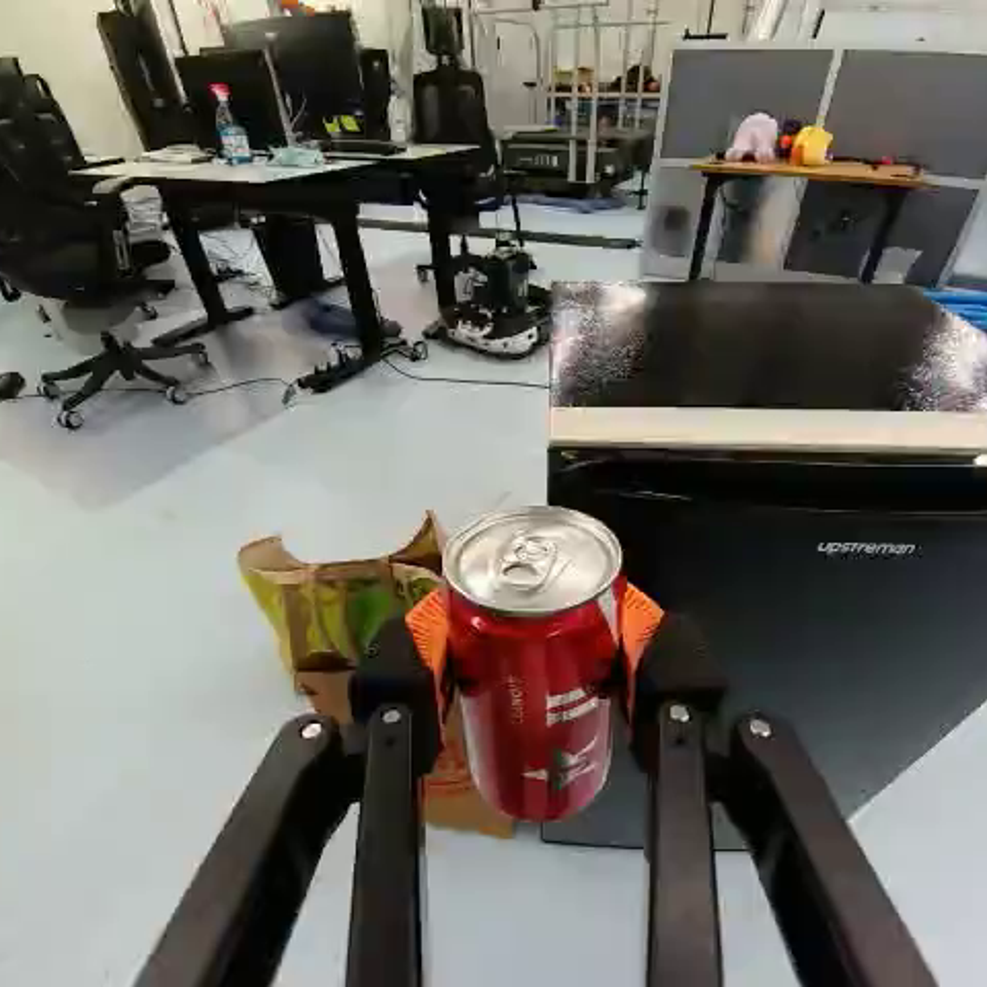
Before I go further, how long is the upright red can in cm?
The actual length of the upright red can is close to 11.0 cm.
Which is the far one, the upright red can or the fridge?
Comparing how far the upright red can and the fridge are from the camera, the farther is the fridge.
How much jaw opening does the upright red can require in cm?
The upright red can is approximately 4.8 cm in width.
